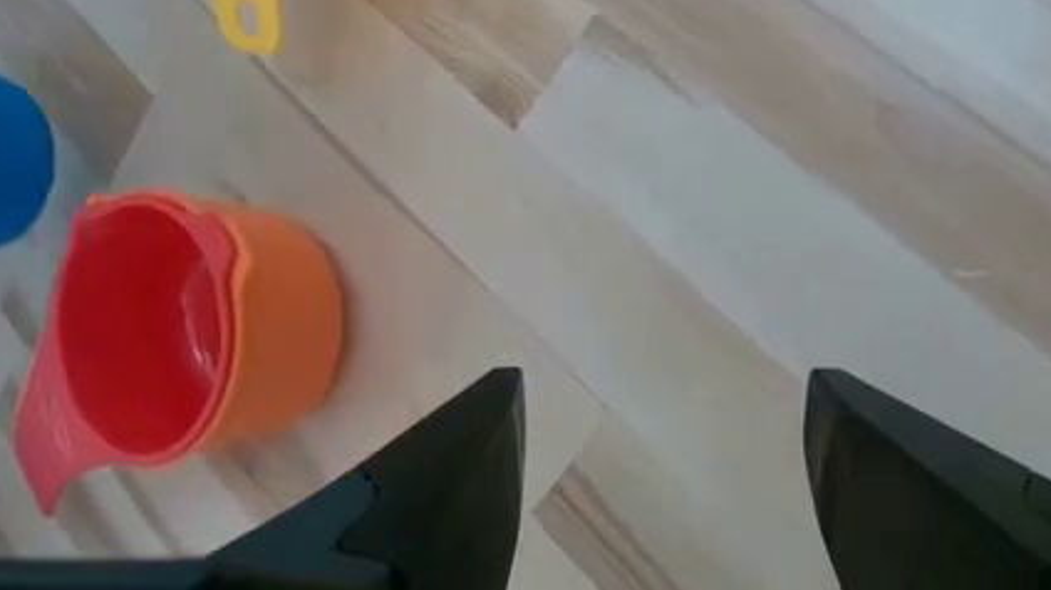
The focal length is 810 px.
Side to side, the width of the orange cup at column 189, row 348 is about 0.10 meters.
In camera coordinates, the orange cup at column 189, row 348 has a depth of 0.29 meters.
